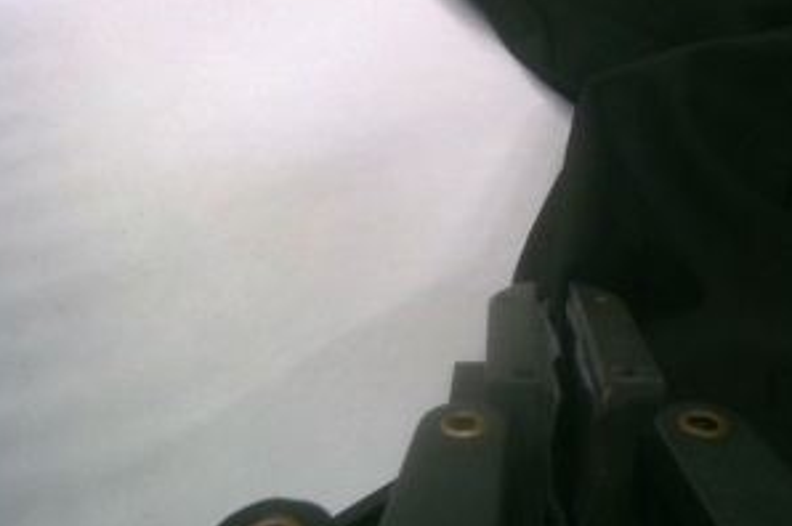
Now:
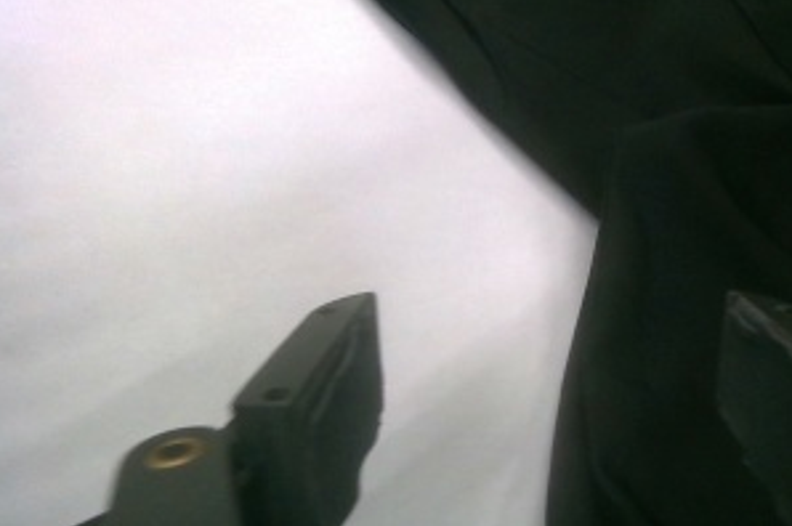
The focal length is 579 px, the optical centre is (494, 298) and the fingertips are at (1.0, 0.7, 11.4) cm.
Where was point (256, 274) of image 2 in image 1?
[300, 232]
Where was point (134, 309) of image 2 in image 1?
[182, 267]
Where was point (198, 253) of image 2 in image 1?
[242, 212]
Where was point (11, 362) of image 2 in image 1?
[65, 319]
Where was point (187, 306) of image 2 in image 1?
[233, 265]
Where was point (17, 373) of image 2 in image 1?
[71, 329]
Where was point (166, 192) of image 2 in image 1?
[208, 151]
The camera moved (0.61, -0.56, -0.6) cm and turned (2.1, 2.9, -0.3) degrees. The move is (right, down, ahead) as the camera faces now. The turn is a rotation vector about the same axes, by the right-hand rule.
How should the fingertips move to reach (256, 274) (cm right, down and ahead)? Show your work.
Same point in image 1: (300, 232)
Lens distortion: small
Corrected for the turn = (300, 232) rotated by (-2.1, -2.9, 0.3) degrees = (268, 251)
Parallax in y = 251 − 274 = -23 px
Pixels from centre = 251 − 298 = -47 px
Depth = (focal length × move down − pixels from centre × move ahead) / parallax = (579 × (-0.56) − (-47) × (-0.6)) / (-23) = (-324.24 − 28.2) / (-23) = -352.44 / (-23) = 15.3 cm
Right of the camera = (x − centre x) × depth / focal length = (256 − 494) × 15.3 / 579 = -6.3 cm
Down from the camera = (y − centre y) × depth / focal length = (274 − 298) × 15.3 / 579 = -0.6 cm
From the fingertips = (right, down, depth) − fingertips = (-6.3, -0.6, 15.3) − (1.0, 0.7, 11.4) = (-7.3, -1.3, 3.9) cm
Between the fingers? no
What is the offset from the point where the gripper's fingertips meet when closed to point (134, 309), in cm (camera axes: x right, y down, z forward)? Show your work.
Same point in image 1: (182, 267)
Lens distortion: small
Corrected for the turn = (182, 267) rotated by (-2.1, -2.9, 0.3) degrees = (144, 286)
Parallax in y = 286 − 309 = -23 px
Pixels from centre = 286 − 298 = -12 px
Depth = (focal length × move down − pixels from centre × move ahead) / parallax = (579 × (-0.56) − (-12) × (-0.6)) / (-23) = (-324.24 − 7.2) / (-23) = -331.44 / (-23) = 14.4 cm
Right of the camera = (x − centre x) × depth / focal length = (134 − 494) × 14.4 / 579 = -9.0 cm
Down from the camera = (y − centre y) × depth / focal length = (309 − 298) × 14.4 / 579 = 0.3 cm
From the fingertips = (right, down, depth) − fingertips = (-9.0, 0.3, 14.4) − (1.0, 0.7, 11.4) = (-10.0, -0.4, 3.0) cm
Between the fingers? no
